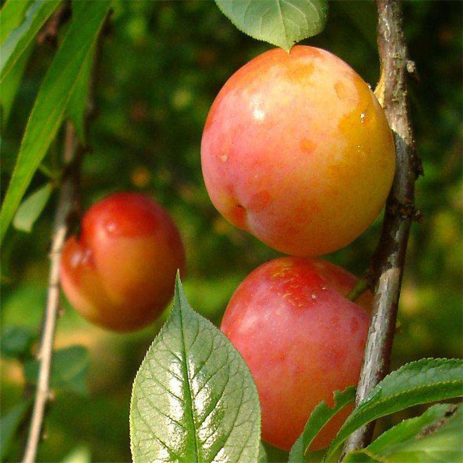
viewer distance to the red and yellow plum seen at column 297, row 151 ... 0.231 metres.
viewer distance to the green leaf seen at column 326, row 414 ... 0.212 metres.
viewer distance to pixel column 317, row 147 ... 0.231 metres.
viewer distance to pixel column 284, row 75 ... 0.237 metres.
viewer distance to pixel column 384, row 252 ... 0.239 metres.
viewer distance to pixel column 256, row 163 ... 0.235 metres.
